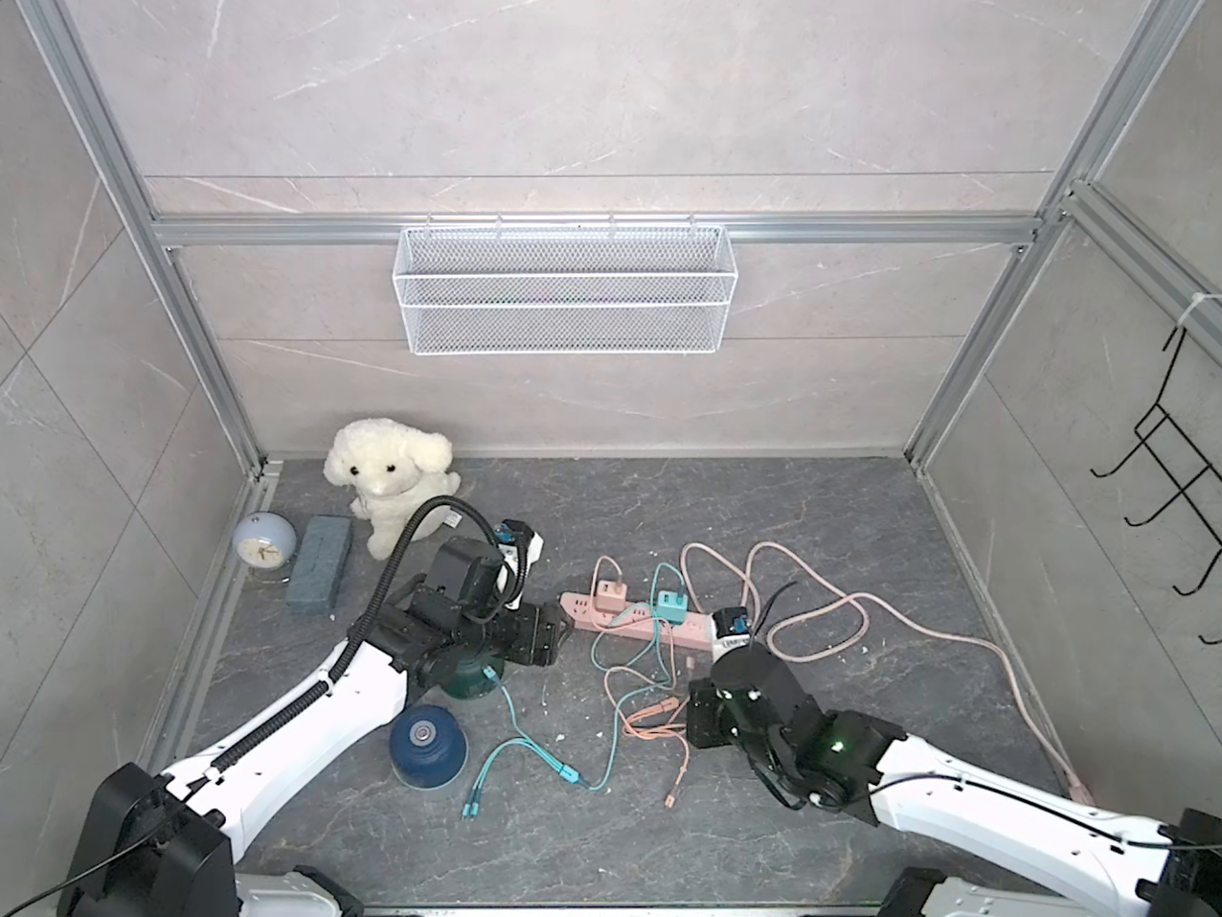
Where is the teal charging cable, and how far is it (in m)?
(569, 774), 0.868 m
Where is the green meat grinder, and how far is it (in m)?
(463, 677), 0.846 m
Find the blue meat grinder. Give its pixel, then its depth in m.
(427, 747), 0.787 m
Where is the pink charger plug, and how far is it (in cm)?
(611, 596), 96.8 cm
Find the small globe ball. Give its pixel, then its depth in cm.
(267, 539), 102.8 cm
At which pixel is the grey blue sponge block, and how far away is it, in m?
(321, 553), 1.064 m
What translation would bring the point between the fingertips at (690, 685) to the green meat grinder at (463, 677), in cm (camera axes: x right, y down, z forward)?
-27.4, -0.9, 0.2
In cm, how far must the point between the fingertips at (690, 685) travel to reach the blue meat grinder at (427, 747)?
31.8
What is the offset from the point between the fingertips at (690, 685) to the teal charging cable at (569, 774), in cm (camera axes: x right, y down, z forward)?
-14.5, 11.7, 2.4
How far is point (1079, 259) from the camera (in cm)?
91.3
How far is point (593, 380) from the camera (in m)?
1.151
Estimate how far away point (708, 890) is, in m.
0.796
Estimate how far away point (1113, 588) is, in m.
0.866
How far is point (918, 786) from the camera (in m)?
0.538
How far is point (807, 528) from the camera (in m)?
1.136
